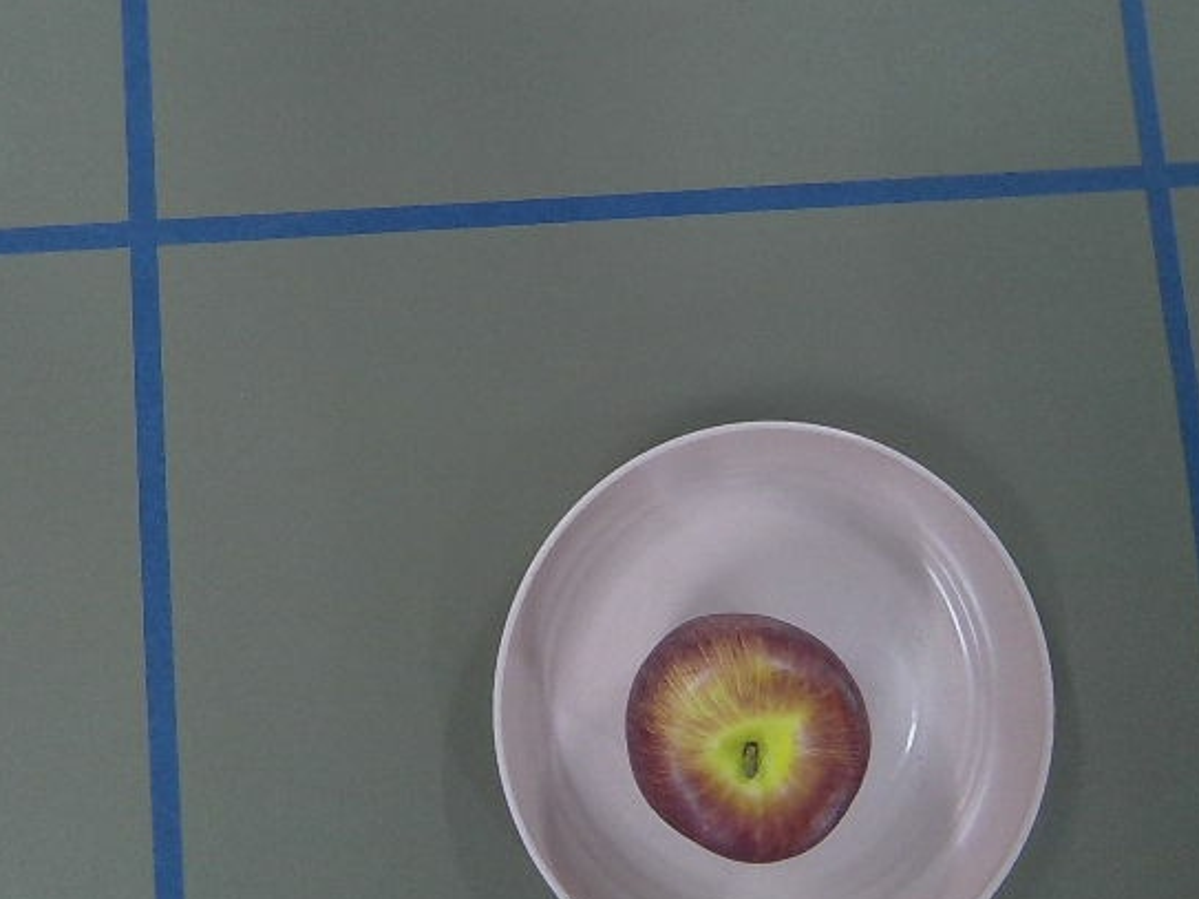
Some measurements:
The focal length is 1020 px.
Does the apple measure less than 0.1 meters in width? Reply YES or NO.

YES

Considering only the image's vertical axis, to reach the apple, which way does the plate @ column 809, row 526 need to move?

down

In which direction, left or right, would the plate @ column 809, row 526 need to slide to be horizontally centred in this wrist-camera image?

left

